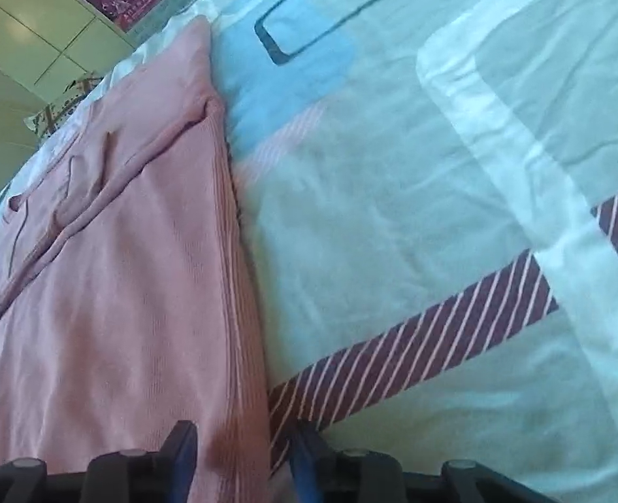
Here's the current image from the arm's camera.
Distance from the surface at (586, 201) to the surface at (184, 133)? Tell me briefly.
Best guess: 26.3 centimeters.

How much distance separates the camera from the surface at (195, 87)? Tell me briefly.
34.7 centimeters, roughly.

I need to know which is nearer the camera, the surface at (309, 216) or the surface at (586, 201). Tell me briefly.
The closer one is the surface at (586, 201).

